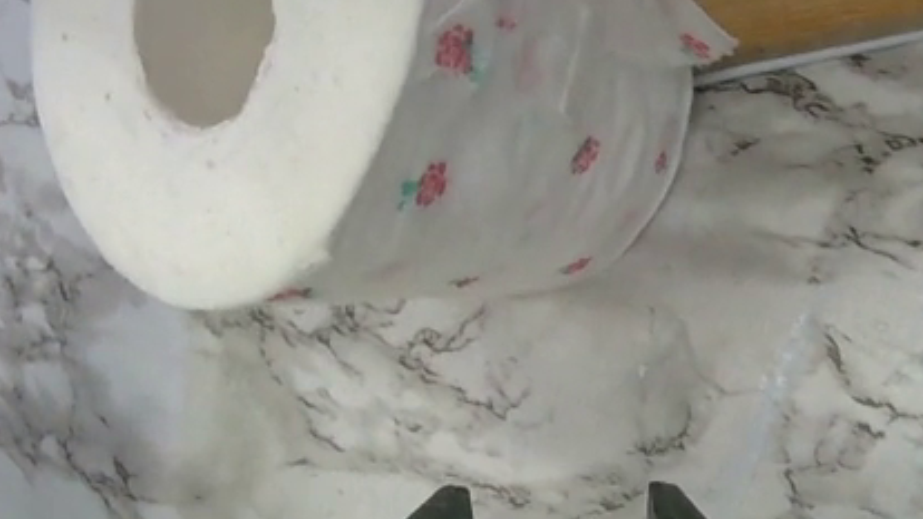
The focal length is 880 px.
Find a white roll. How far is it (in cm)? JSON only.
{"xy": [335, 76], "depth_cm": 14.8}
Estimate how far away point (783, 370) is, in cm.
22.5
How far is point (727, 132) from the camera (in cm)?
24.3
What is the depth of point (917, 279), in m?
0.212
